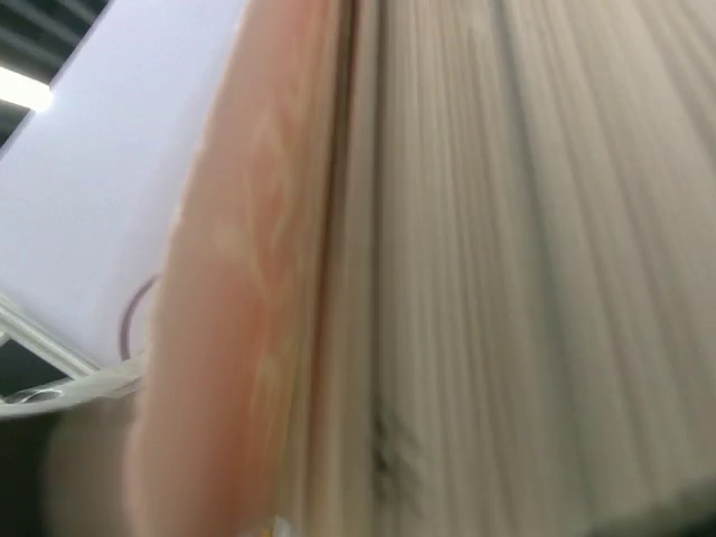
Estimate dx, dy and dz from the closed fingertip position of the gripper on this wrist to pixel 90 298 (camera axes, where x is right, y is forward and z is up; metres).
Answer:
(-0.312, 0.350, -0.018)

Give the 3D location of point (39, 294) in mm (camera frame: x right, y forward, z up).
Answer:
(-367, 488, -32)

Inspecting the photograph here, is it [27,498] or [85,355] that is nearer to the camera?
[27,498]

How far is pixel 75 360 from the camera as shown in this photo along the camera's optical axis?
501 millimetres

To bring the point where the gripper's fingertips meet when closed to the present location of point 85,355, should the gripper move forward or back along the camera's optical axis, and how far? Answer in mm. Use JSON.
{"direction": "forward", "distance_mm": 356}

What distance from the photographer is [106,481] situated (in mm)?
72

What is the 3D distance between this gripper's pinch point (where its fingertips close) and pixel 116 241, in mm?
452

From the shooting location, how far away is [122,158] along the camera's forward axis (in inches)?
19.42

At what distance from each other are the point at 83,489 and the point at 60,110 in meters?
0.545

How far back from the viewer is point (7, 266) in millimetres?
478

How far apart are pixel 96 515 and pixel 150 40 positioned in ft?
1.814

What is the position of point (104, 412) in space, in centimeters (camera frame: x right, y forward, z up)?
(-4.3, 7.1, -2.4)

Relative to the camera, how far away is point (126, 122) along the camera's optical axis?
1.614ft

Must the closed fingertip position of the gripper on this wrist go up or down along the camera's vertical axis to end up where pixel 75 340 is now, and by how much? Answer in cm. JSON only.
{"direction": "down", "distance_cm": 6.7}

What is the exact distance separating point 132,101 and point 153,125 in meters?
0.034

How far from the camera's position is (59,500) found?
6.4 centimetres

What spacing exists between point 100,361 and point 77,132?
0.859ft

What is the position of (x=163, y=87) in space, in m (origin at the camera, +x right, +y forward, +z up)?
(-0.232, 0.498, 0.204)

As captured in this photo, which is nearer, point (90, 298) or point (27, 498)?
point (27, 498)

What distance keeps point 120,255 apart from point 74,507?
50.0cm

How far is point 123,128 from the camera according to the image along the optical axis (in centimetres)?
49.1

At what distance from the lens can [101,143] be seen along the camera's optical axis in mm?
487

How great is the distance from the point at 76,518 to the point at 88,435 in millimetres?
14

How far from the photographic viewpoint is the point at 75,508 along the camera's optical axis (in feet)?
0.221

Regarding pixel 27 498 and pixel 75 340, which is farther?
pixel 75 340
